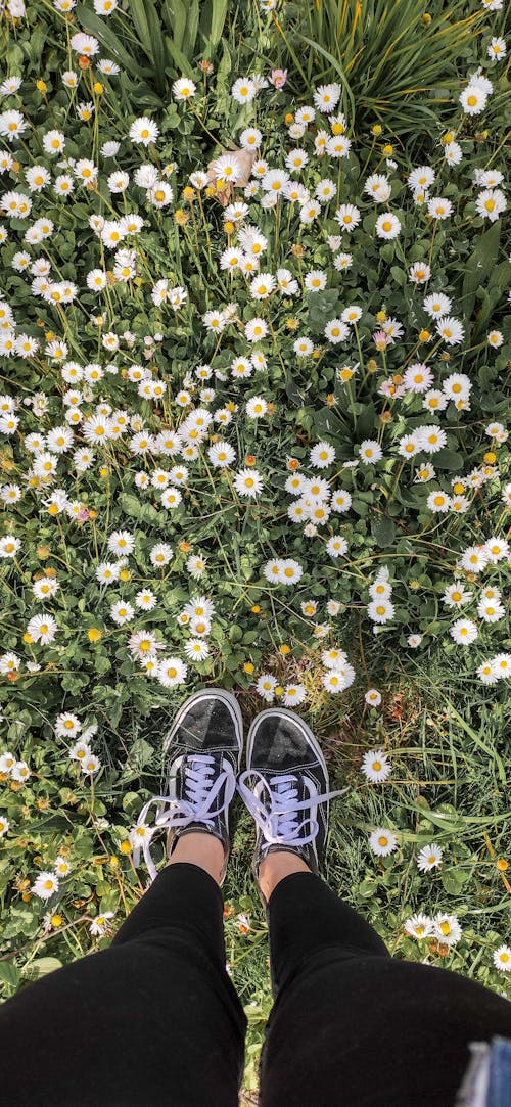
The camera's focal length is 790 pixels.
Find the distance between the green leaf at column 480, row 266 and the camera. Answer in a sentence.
That's 96.7 cm.

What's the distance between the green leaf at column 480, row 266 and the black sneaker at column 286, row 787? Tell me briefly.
68.7 cm

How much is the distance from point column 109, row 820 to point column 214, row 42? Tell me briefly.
Best guess: 96.4 cm.

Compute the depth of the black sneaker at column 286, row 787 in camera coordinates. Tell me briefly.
Roughly 97.6 cm from the viewpoint.

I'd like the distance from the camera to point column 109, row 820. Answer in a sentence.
The camera is 96.3 cm from point column 109, row 820.

